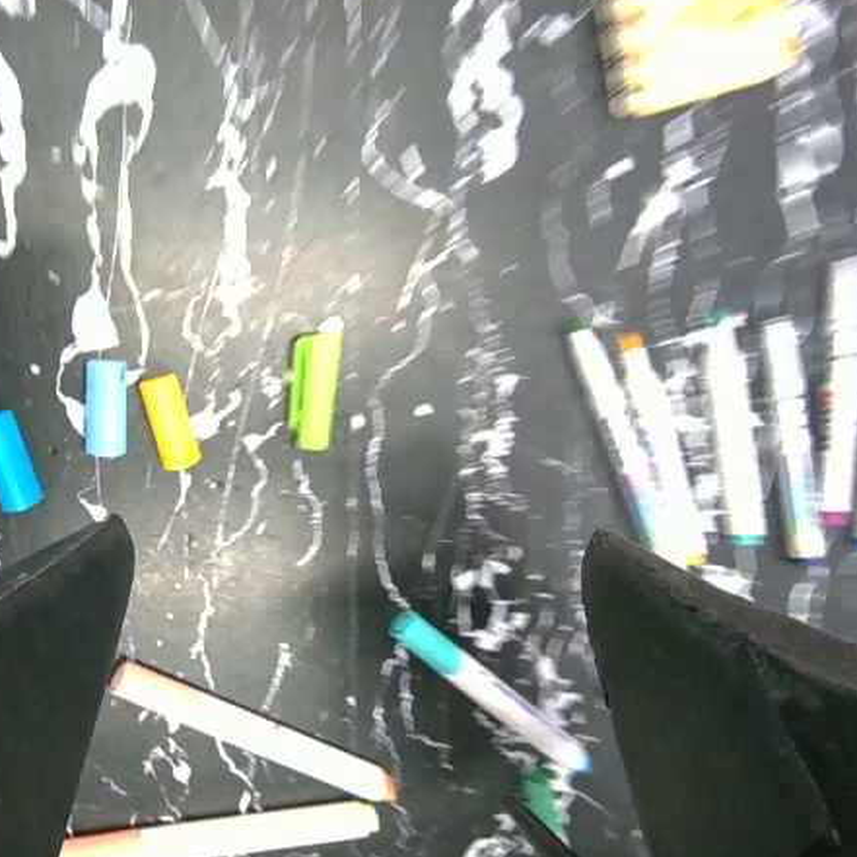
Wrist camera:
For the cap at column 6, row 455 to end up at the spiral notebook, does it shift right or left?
right
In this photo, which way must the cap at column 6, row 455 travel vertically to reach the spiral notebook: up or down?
up
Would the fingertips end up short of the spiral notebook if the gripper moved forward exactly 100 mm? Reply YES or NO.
YES
